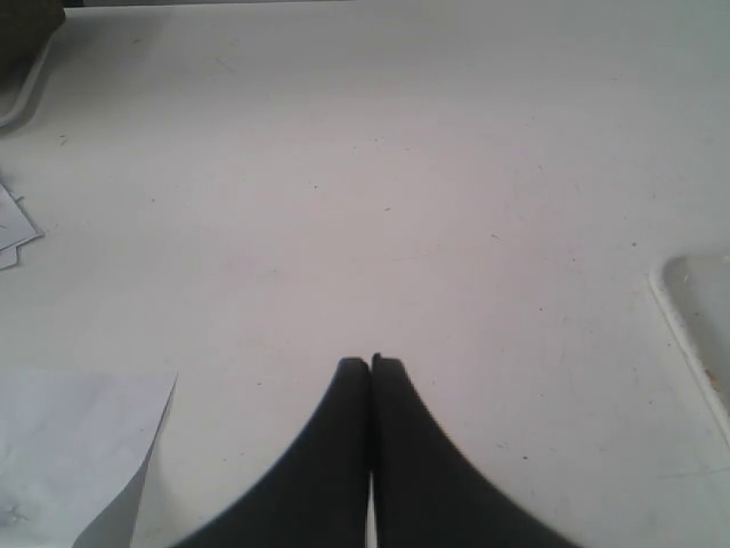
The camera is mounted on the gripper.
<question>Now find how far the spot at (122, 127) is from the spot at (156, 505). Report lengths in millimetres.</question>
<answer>322 millimetres</answer>
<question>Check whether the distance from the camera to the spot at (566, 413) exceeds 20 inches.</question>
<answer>no</answer>
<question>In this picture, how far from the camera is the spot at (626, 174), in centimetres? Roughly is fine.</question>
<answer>40 centimetres</answer>
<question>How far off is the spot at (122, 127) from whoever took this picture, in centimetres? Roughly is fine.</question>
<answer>46 centimetres</answer>
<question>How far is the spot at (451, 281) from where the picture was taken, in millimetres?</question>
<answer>321 millimetres</answer>
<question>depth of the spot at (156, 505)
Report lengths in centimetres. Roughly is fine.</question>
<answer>23 centimetres</answer>
